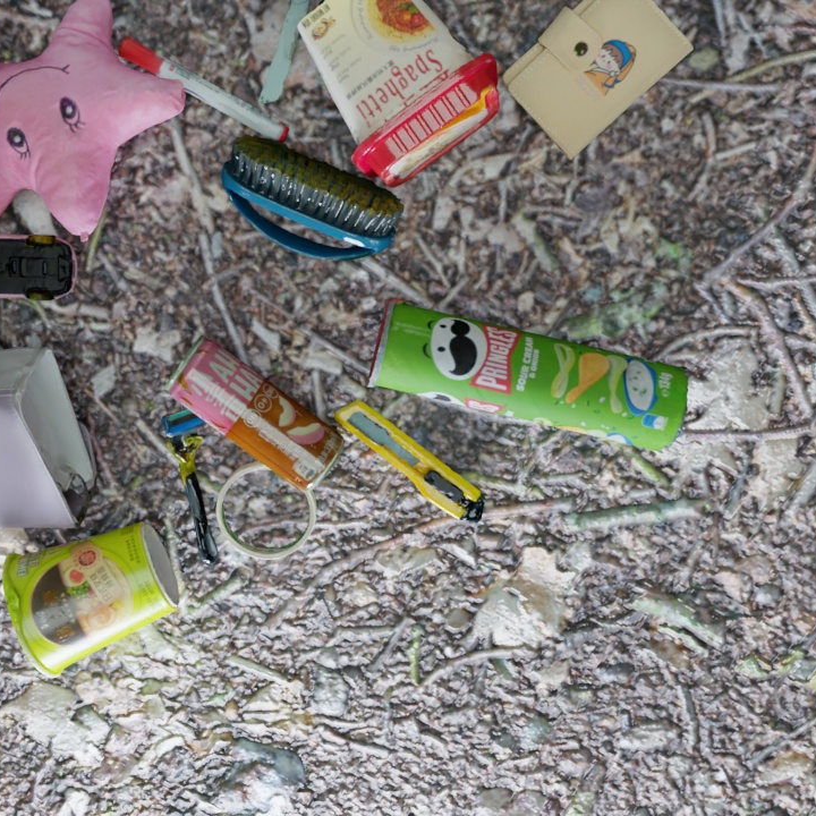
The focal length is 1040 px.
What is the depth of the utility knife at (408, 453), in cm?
86.3
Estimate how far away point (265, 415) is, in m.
0.82
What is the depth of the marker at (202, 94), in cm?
80.8
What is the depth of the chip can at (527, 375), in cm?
80.7
